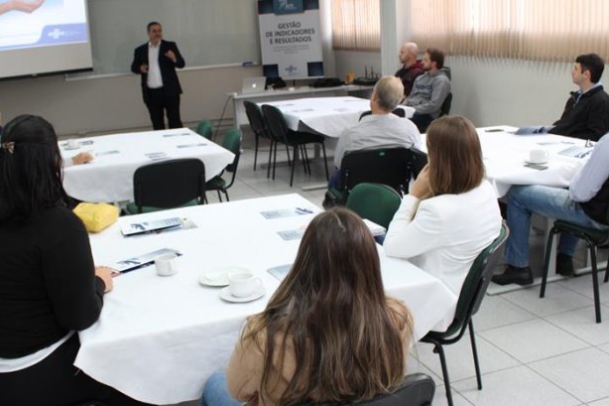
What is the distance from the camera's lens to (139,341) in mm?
2030

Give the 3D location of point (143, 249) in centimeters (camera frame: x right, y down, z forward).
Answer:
(-64, 18, 277)

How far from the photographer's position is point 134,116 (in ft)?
33.4

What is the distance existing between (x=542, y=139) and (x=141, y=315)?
11.3 ft

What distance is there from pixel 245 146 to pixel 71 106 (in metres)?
2.63

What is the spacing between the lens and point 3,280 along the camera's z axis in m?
1.99

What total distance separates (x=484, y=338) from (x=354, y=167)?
1.54 metres

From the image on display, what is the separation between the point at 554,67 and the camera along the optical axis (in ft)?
21.1

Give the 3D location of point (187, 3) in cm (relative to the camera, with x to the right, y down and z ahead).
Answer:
(-168, -287, 1012)

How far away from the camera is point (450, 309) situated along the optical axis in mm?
2412

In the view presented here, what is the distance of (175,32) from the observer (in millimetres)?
10134

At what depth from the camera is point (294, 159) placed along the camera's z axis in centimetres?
702

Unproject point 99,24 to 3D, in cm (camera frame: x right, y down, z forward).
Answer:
(-285, -249, 976)

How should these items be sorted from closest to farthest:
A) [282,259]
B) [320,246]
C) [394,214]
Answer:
1. [320,246]
2. [282,259]
3. [394,214]

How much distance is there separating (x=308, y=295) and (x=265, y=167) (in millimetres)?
6350

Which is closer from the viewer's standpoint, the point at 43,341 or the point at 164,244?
the point at 43,341

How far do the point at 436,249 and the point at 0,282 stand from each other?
159 cm

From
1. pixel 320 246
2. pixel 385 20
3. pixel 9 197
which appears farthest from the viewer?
pixel 385 20

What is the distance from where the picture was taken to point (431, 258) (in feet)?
9.13

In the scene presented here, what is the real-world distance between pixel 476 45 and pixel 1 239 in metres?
6.43

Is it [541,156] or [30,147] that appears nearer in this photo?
[30,147]

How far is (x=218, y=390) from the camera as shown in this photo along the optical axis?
81.8 inches

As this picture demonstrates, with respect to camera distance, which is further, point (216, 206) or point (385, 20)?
point (385, 20)
